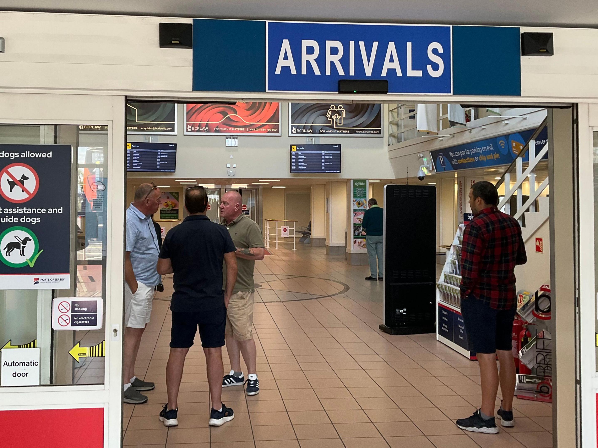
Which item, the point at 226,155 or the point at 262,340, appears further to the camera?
the point at 226,155

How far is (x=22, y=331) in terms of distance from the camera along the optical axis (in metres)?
2.35

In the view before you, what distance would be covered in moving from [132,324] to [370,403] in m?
1.83

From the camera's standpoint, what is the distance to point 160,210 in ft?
72.2

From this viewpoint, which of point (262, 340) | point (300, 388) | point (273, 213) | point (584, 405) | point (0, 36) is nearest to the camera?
point (0, 36)

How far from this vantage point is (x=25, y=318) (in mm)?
2345

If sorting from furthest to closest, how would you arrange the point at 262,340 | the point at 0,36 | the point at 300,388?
the point at 262,340 > the point at 300,388 > the point at 0,36

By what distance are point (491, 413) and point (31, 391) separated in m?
2.69

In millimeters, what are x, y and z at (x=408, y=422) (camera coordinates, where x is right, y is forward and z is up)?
(721, 3625, -1315)

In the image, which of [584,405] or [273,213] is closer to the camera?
[584,405]

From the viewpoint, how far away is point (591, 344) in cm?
267

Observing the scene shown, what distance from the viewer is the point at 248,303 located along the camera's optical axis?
4.04 metres

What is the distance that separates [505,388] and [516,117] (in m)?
5.48

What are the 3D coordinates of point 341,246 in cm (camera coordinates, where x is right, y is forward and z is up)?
(125, 1611, -67)

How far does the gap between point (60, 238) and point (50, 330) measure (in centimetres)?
42

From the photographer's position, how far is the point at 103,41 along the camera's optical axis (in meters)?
2.32

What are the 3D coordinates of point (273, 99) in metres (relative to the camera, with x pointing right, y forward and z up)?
(-0.11, 2.44, 0.56)

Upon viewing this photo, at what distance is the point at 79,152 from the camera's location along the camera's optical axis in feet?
7.73

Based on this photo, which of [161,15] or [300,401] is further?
[300,401]

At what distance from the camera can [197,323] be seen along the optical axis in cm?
347

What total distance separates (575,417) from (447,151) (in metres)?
8.33

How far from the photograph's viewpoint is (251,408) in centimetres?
384

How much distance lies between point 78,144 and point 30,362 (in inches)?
38.9
